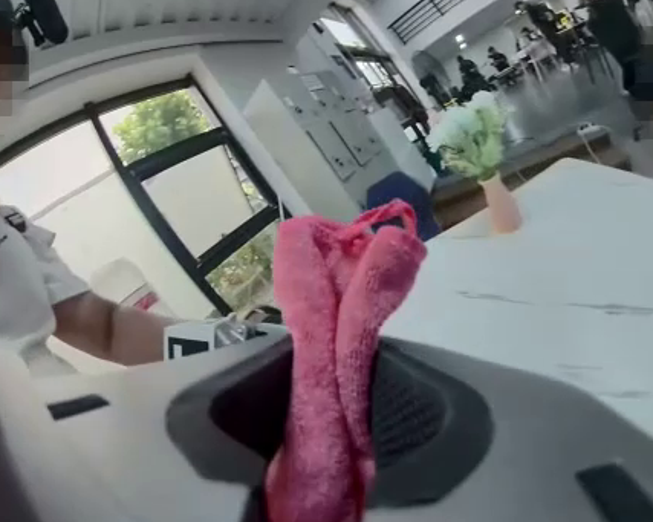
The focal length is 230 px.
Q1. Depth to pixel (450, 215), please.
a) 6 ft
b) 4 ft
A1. a

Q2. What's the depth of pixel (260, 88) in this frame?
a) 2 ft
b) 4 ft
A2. b

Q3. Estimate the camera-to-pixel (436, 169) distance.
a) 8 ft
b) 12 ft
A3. a

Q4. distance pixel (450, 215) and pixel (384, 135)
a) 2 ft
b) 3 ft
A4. b

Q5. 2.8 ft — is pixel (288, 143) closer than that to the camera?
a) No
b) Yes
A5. a

